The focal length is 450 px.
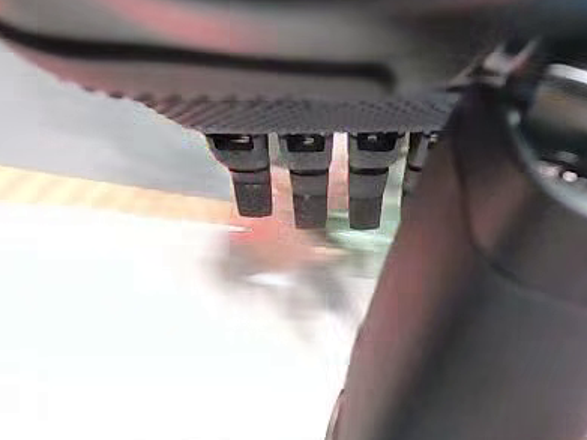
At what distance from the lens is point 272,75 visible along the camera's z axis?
73 millimetres

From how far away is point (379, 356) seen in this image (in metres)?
0.081

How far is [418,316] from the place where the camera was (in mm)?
69

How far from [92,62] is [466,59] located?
5.5 cm

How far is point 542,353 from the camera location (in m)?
0.058

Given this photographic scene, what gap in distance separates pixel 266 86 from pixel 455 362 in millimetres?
53

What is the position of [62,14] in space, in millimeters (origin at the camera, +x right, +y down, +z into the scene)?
(-29, -26, 64)

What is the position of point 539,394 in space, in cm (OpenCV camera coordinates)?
(3.6, 2.5, 6.2)

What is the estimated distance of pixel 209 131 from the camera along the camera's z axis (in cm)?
10.2

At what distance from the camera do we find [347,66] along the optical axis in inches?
2.62

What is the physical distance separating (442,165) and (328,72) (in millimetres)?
22

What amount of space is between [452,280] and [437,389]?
20 mm

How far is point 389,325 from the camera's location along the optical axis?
3.06 inches

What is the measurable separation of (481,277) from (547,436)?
0.106ft

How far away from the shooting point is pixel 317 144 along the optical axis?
0.136m

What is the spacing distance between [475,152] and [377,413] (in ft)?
0.166

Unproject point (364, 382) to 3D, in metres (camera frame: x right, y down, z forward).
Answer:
(0.014, 0.032, 0.086)

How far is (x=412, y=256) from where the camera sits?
0.236ft
